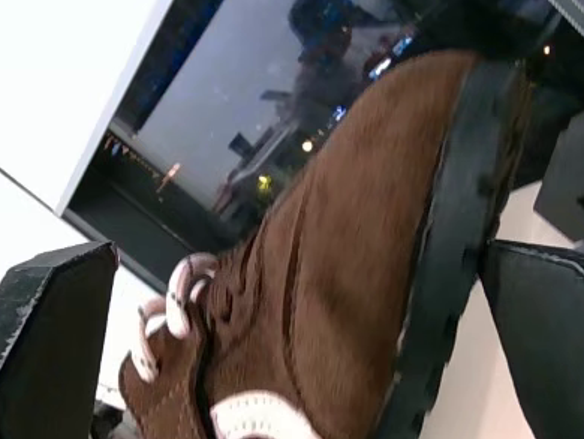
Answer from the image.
Can you tell how far the spot at (391, 81) is from the camera? Use a full sentence.

The spot at (391, 81) lies at roughly 120 millimetres from the camera.

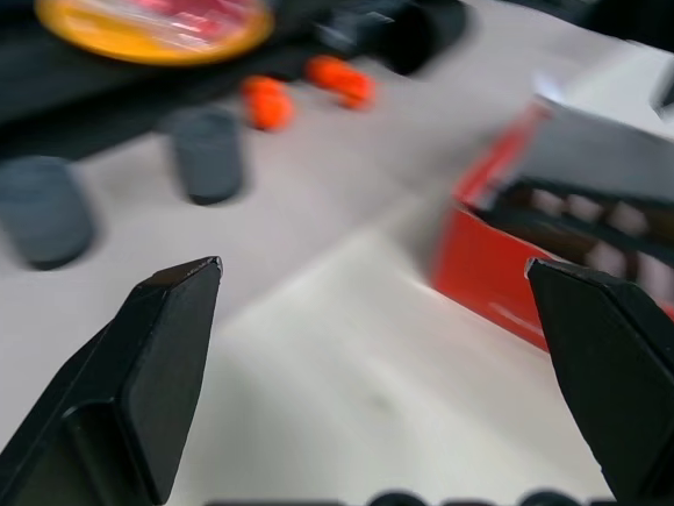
Can you tell how far the spot at (203, 312) is from the camera? Use a full sentence.

The spot at (203, 312) lies at roughly 92 millimetres from the camera.

